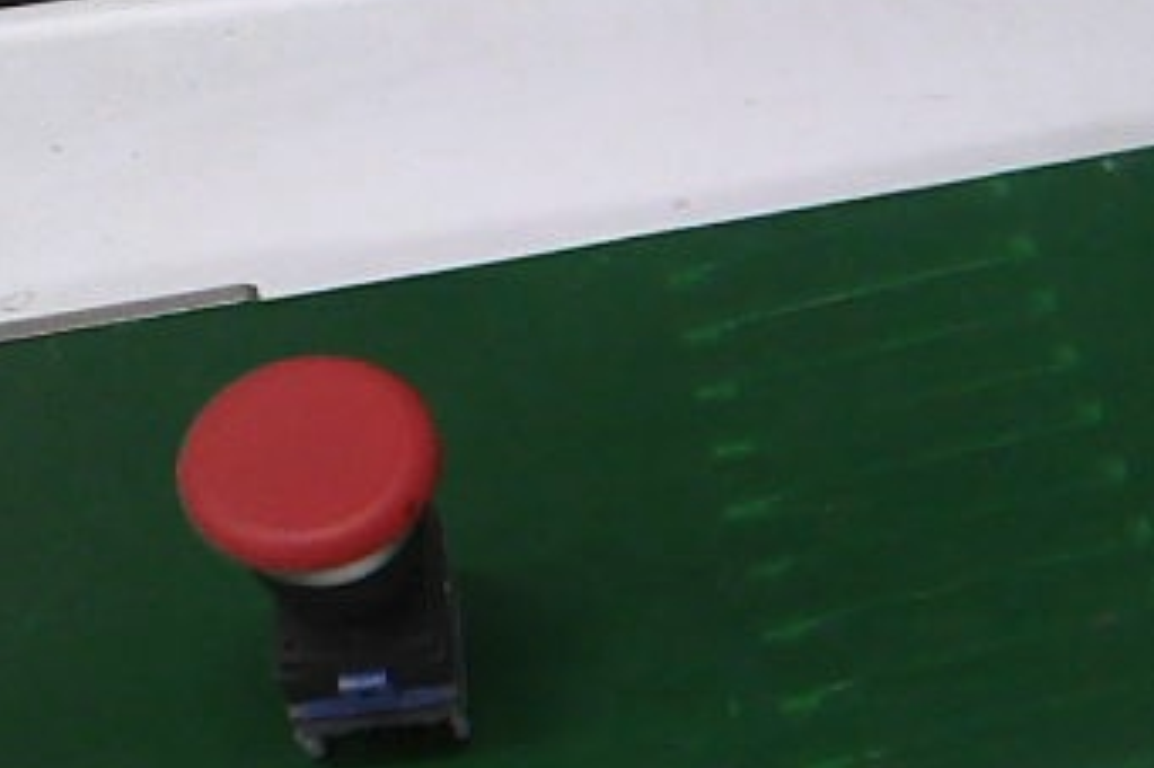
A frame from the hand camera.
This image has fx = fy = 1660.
Imagine someone sliding the green conveyor belt at (888, 509) over to the red button at (309, 465). Right or left, in the image?
=> left
Is the red button at (309, 465) narrow enough to go between the gripper's fingers at their full opening of 58 millimeters? (yes/no)
=> Yes.
